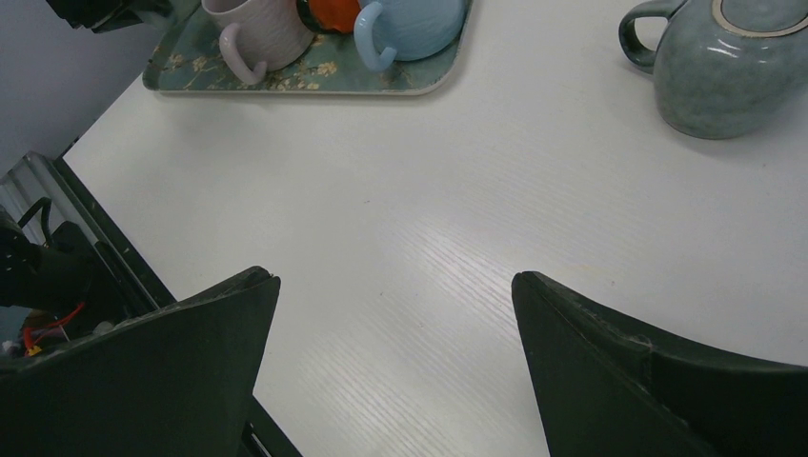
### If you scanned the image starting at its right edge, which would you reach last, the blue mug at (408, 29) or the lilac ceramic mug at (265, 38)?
The lilac ceramic mug.

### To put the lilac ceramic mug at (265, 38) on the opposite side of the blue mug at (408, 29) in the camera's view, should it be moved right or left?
Right.

